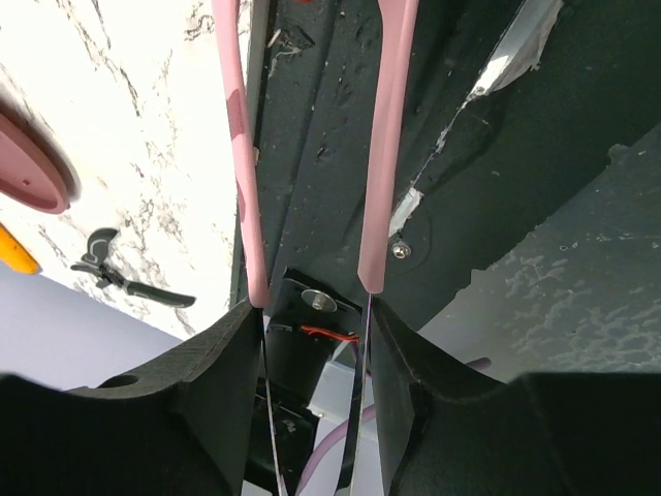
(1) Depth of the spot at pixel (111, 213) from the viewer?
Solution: Its depth is about 352 mm.
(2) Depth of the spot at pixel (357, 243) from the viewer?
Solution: Its depth is about 262 mm.
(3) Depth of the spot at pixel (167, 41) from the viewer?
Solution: Its depth is about 190 mm.
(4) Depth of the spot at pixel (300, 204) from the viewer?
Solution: Its depth is about 253 mm.
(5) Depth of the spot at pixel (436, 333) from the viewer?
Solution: Its depth is about 312 mm.
